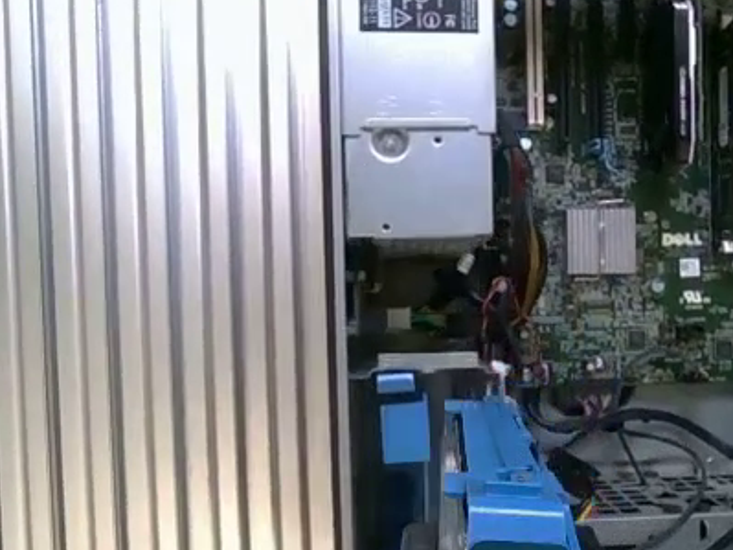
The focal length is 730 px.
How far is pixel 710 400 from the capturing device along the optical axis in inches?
18.09

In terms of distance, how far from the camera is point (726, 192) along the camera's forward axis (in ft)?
1.456

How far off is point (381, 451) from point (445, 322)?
0.097 m

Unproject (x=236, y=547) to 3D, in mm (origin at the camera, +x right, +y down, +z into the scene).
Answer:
(-86, 179, 475)

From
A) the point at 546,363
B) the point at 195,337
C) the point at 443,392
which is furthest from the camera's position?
the point at 195,337

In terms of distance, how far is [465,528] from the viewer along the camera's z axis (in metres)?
0.129

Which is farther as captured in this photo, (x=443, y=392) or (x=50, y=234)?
(x=50, y=234)

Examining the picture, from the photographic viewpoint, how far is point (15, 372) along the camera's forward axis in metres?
0.488

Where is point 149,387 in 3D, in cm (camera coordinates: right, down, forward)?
(-14.0, 7.4, 48.6)

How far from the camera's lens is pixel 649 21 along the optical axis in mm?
458

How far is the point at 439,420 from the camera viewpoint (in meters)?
0.326

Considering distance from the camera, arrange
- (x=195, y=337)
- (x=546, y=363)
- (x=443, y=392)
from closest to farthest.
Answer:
(x=443, y=392), (x=546, y=363), (x=195, y=337)

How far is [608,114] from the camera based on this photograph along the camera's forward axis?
457mm

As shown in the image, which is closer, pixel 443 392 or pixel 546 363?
pixel 443 392

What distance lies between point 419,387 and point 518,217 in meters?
0.121

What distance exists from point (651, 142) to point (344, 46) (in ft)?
0.704

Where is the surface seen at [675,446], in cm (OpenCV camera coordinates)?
(20.5, 11.3, 45.6)

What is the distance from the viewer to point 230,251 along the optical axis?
1.598ft

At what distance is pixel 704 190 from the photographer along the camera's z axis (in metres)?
0.453

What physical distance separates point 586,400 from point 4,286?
0.379 m

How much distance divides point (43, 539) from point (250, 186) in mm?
265

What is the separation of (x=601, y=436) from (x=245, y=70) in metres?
0.333

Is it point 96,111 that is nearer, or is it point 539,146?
point 539,146
